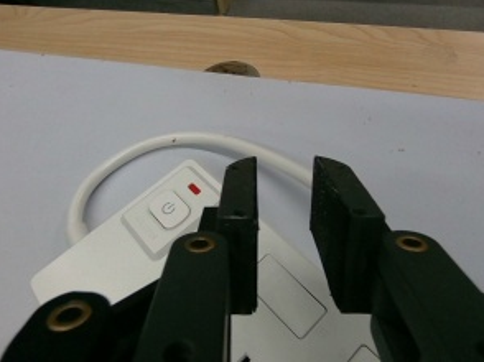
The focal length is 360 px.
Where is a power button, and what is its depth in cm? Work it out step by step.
Pixel: (168, 209)
Edge pixels: (158, 220), (178, 199)
Size in the image = √((178 - 158)² + (220 - 199)²) = 29 px
Actual size ≈ 1.2 cm
Depth = focal length × actual size / size in the image = 360 × 1.2 / 29 = 14.9 cm
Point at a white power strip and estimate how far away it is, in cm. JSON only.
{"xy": [297, 329], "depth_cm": 11.9}
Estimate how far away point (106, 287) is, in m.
0.14
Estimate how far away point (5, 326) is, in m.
0.16
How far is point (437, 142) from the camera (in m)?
0.19
